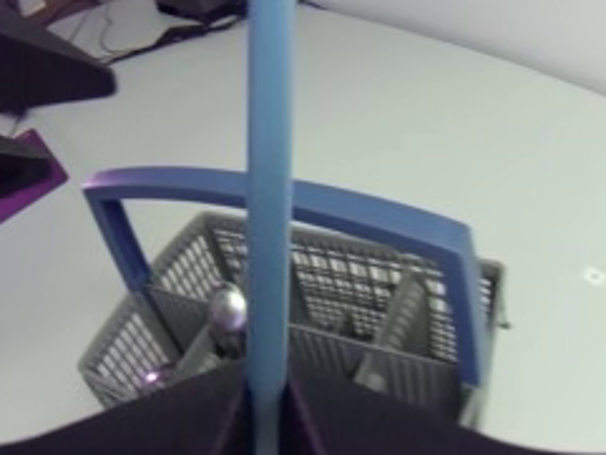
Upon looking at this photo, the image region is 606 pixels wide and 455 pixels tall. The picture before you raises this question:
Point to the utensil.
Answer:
(270, 49)

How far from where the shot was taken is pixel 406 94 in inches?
27.77

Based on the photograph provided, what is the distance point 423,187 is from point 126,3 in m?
1.146

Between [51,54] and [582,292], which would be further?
[582,292]

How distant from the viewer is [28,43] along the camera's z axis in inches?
7.78

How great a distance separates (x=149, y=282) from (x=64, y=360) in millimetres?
197

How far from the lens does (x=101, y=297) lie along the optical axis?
0.542 meters

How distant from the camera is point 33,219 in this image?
684 mm

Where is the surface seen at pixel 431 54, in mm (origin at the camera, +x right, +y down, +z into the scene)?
(185, -247, 779)

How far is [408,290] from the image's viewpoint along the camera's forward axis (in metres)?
0.335

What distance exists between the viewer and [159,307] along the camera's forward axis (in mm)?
367

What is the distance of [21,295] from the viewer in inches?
22.54

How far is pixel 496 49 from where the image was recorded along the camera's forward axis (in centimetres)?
74.0

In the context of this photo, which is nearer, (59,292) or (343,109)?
(59,292)

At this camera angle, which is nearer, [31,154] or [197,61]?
[31,154]

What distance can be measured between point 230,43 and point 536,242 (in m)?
0.684

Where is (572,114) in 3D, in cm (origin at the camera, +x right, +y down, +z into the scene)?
(31.1, -12.9, 60.0)

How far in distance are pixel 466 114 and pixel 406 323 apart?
392 millimetres
